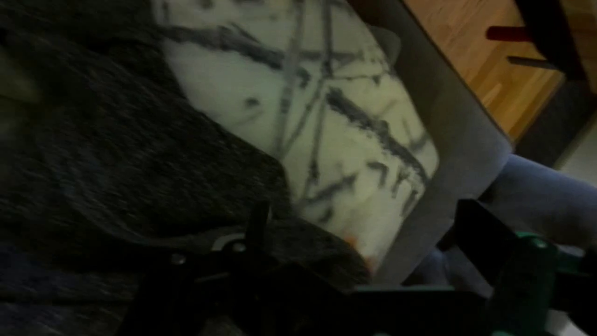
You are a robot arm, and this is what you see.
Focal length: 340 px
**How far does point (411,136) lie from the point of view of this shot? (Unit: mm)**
~402 mm

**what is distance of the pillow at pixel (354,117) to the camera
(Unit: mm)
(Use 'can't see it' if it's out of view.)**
~328 mm

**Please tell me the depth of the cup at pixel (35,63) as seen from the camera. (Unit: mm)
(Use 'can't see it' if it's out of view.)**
can't see it

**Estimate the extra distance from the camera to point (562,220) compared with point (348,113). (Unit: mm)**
~414 mm

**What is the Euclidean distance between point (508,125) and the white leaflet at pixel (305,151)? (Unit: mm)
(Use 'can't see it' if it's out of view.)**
can't see it

